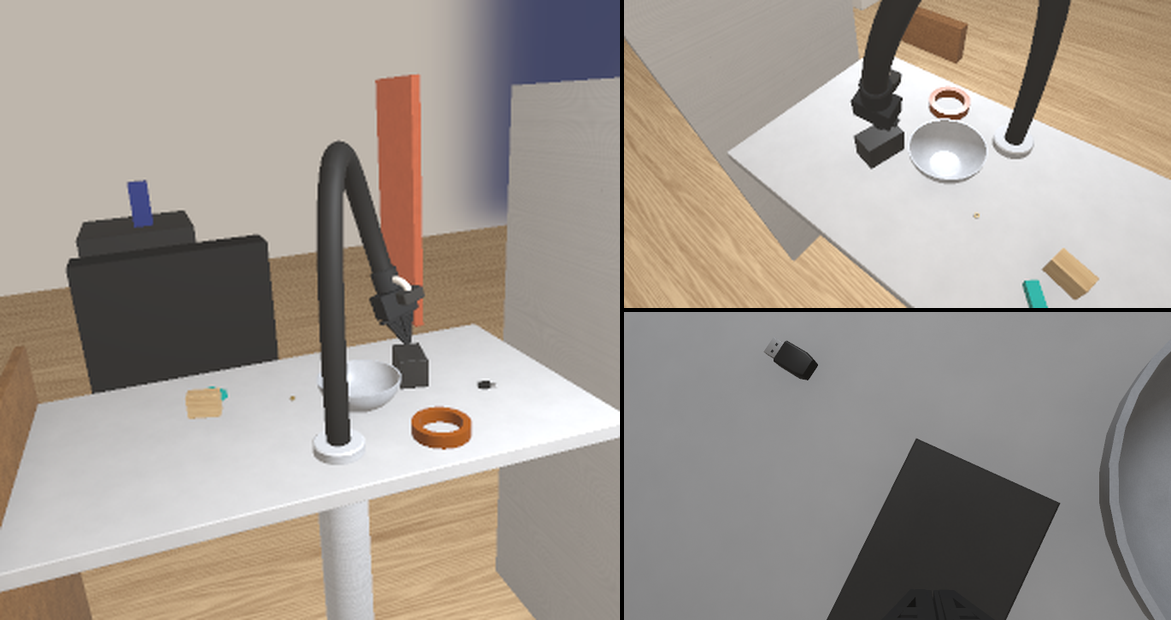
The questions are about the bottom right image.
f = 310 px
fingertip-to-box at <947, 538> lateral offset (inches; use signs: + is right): 0.3
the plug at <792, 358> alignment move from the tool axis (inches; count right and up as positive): -3.2, 3.8
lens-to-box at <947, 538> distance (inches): 4.5
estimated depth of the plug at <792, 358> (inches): 7.8
